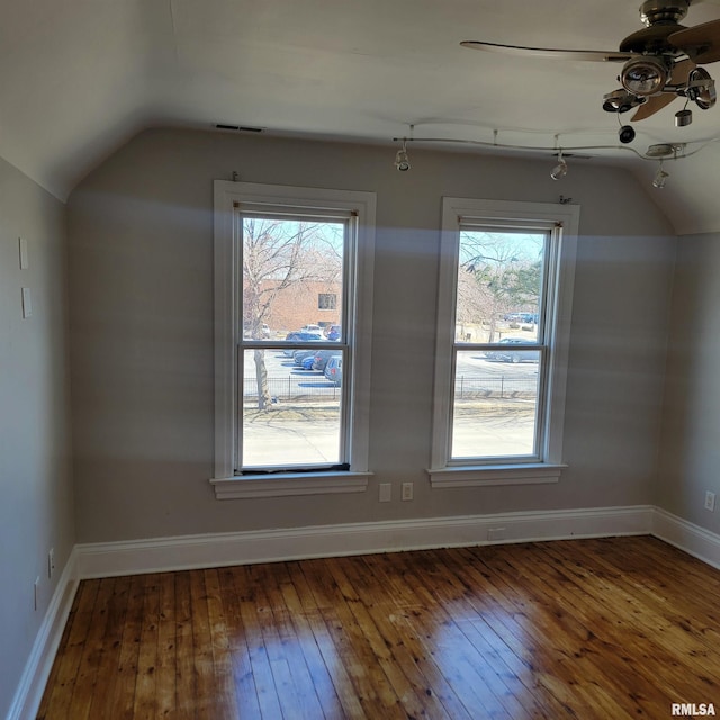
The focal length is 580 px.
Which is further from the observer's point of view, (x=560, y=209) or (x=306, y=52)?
(x=560, y=209)

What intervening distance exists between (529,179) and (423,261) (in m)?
0.88

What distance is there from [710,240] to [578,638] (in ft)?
8.52

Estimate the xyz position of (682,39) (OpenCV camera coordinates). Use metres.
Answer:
(0.81, -0.81, 1.45)

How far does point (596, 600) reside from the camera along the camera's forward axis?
3.18 m

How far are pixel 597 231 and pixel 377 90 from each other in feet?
6.73

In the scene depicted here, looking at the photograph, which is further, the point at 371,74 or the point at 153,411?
the point at 153,411

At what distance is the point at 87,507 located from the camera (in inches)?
127

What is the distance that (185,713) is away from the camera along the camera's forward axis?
2.22 meters

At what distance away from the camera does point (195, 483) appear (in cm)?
338

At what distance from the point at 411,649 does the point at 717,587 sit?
1.97 m

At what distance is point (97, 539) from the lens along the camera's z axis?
3.25 metres

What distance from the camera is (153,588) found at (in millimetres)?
3150

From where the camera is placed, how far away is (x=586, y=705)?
2326 millimetres

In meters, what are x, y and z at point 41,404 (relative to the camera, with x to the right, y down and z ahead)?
(-1.37, 0.19, 2.49)

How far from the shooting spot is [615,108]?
5.79 ft

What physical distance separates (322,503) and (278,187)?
1.91 meters

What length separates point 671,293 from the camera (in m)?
3.99

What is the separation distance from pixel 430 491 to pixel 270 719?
1818mm

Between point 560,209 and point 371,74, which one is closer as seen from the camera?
point 371,74

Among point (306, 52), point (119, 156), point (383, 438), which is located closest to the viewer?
point (306, 52)

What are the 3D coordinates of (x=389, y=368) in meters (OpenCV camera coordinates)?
(0.19, 0.05, 3.60)

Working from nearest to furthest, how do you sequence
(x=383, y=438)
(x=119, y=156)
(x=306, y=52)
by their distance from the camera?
(x=306, y=52), (x=119, y=156), (x=383, y=438)
